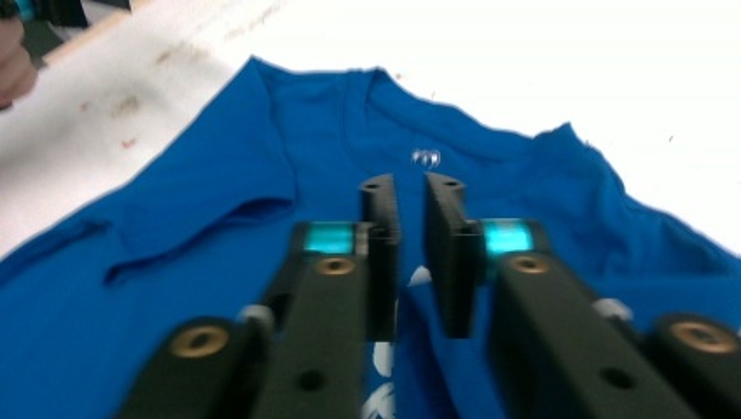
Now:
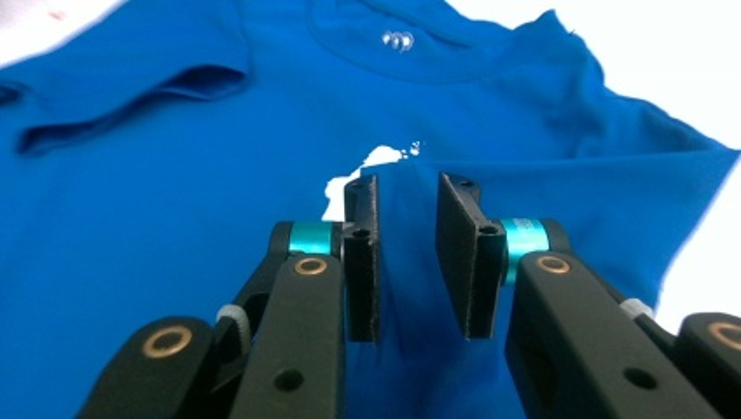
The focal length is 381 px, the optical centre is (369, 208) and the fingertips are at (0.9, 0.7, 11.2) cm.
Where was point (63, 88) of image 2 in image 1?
[139, 221]
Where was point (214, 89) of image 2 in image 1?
[266, 214]
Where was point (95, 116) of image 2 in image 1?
[169, 247]
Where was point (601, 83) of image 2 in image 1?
[620, 195]
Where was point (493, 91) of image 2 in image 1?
[520, 205]
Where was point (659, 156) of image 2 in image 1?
[684, 276]
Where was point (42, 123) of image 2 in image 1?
[125, 257]
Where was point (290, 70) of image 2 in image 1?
[332, 192]
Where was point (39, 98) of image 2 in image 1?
[121, 233]
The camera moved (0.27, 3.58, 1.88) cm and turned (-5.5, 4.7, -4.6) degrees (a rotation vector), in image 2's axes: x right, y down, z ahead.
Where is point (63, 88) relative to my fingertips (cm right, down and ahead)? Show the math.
Same point in image 1: (139, 221)
Lens distortion: small
Corrected for the turn = (139, 221) rotated by (5.5, -4.7, 4.6) degrees = (94, 163)
Parallax in y = 163 - 88 = 75 px
Pixels from centre = 163 - 208 = -45 px
Depth = (focal length · move down - pixels from centre · move ahead) / parallax = (381 · 3.58 - (-45) · 1.88) / 75 = (1363.98 - (-84.6)) / 75 = 1448.58 / 75 = 19.3 cm
Right of the camera ≈ -15.7 cm
Down from the camera ≈ -6.2 cm
Offset = (right, down, depth) - fingertips = (-15.7, -6.2, 19.3) - (0.9, 0.7, 11.2) = (-16.6, -6.9, 8.1) cm
Would closing now pinch that exact spot? no
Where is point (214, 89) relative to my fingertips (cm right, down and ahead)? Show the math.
Same point in image 1: (266, 214)
Lens distortion: small
Corrected for the turn = (266, 214) rotated by (5.5, -4.7, 4.6) degrees = (232, 167)
Parallax in y = 167 - 89 = 78 px
Pixels from centre = 167 - 208 = -41 px
Depth = (focal length · move down - pixels from centre · move ahead) / parallax = (381 · 3.58 - (-41) · 1.88) / 78 = (1363.98 - (-77.08)) / 78 = 1441.06 / 78 = 18.5 cm
Right of the camera = (x - centre x) · depth / focal length = (214 - 369) · 18.5 / 381 = -7.5 cm
Down from the camera = (y - centre y) · depth / focal length = (89 - 208) · 18.5 / 381 = -5.8 cm
Offset = (right, down, depth) - fingertips = (-7.5, -5.8, 18.5) - (0.9, 0.7, 11.2) = (-8.4, -6.5, 7.3) cm
Would closing now pinch that exact spot? no
